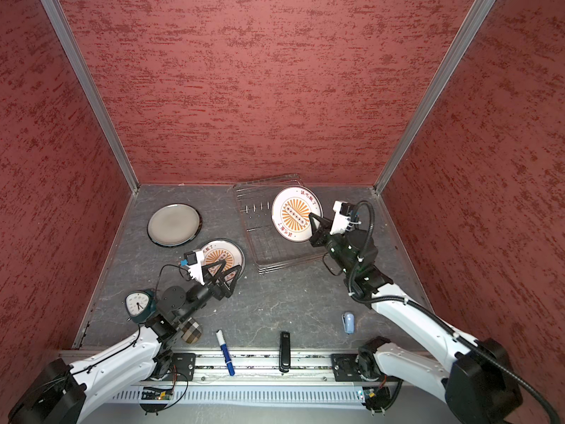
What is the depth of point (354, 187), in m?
1.26
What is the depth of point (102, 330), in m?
0.82
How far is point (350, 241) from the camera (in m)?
0.59
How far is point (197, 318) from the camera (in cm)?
84.8
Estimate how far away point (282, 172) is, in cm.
122.2
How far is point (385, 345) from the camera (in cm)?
65.6
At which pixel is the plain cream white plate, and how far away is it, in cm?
(172, 225), 105.7 cm
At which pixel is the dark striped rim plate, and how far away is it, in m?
(172, 225), 1.055 m
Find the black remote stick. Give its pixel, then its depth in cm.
(284, 338), 78.3 cm
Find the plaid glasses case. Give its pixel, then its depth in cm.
(192, 330), 78.6 cm
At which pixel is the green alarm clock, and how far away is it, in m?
(143, 304), 0.833 m
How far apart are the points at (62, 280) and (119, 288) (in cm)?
18.2
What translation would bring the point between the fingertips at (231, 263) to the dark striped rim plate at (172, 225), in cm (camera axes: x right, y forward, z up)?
-26.3, 30.3, 9.4
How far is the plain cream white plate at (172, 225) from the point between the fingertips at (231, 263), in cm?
41.2
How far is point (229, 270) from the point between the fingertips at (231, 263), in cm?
6.5
